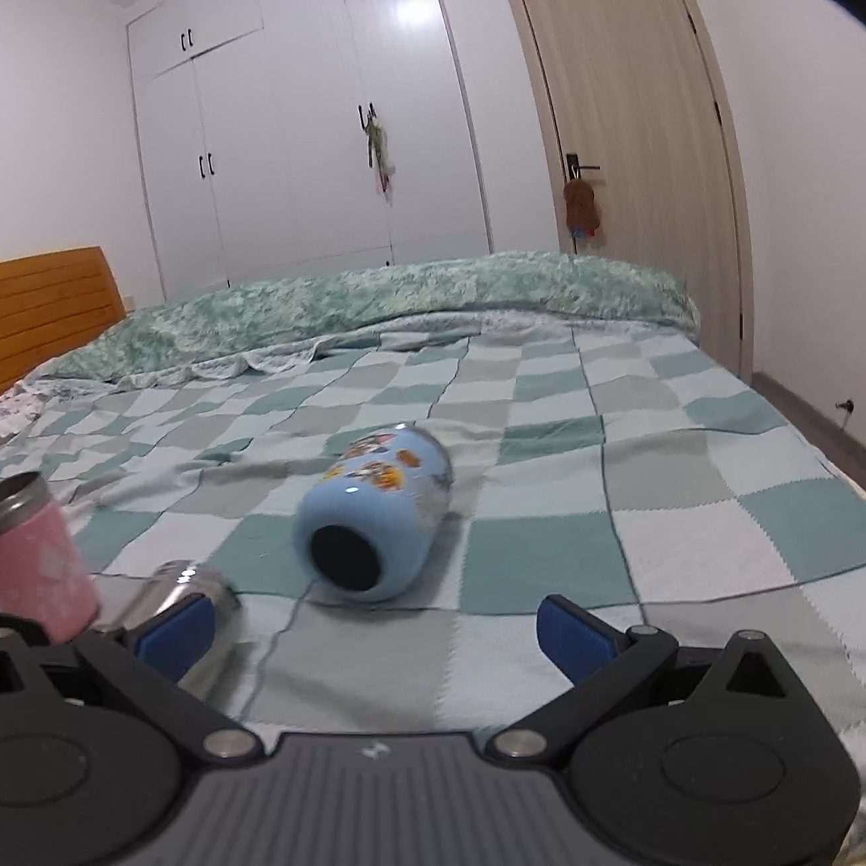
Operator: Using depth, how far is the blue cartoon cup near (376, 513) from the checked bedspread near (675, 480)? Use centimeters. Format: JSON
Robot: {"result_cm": 23.5}
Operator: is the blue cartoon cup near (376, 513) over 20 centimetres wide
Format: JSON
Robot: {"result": false}
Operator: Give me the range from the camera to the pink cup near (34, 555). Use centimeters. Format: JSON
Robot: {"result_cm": 26.0}
